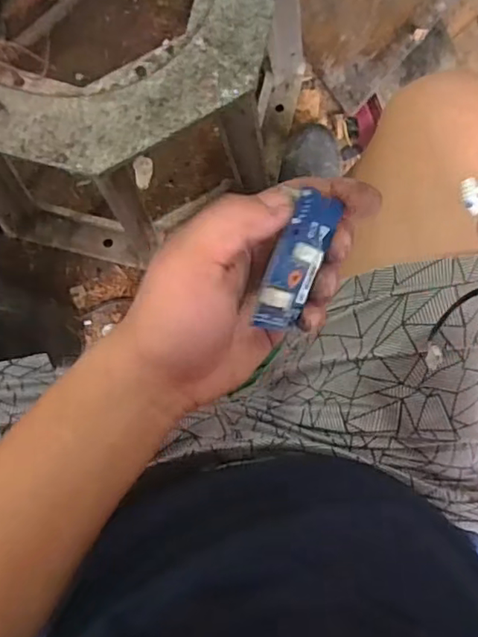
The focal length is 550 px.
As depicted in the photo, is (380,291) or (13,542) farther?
(380,291)

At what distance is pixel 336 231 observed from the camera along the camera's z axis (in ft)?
0.88

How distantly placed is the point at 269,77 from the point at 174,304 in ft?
2.28

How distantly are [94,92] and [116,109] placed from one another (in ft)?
0.08

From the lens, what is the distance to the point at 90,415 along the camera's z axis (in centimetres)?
25.1

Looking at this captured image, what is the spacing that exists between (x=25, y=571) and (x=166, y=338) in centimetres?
13.5

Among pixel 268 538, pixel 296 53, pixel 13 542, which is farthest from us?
pixel 296 53

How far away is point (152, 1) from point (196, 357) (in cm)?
79.2

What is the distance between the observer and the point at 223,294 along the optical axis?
0.773ft

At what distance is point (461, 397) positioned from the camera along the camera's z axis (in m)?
0.39

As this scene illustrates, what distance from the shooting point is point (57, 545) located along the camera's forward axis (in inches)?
10.94

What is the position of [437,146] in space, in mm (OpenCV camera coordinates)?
(139, -120, 379)

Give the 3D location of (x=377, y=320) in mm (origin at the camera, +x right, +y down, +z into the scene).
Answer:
(101, 2, 398)

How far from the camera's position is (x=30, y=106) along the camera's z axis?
0.49 meters

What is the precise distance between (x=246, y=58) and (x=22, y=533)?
0.42 metres

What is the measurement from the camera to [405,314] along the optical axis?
0.39 meters

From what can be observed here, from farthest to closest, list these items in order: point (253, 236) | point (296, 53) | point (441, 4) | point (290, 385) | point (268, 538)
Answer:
point (296, 53), point (441, 4), point (290, 385), point (268, 538), point (253, 236)

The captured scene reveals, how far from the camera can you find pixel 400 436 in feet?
1.28

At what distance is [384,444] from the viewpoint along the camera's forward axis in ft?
1.29

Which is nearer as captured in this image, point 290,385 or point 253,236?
point 253,236

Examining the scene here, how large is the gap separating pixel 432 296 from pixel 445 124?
12.0cm

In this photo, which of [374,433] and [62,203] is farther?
[62,203]

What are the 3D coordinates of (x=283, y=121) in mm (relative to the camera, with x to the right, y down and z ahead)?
(68, -294, 826)
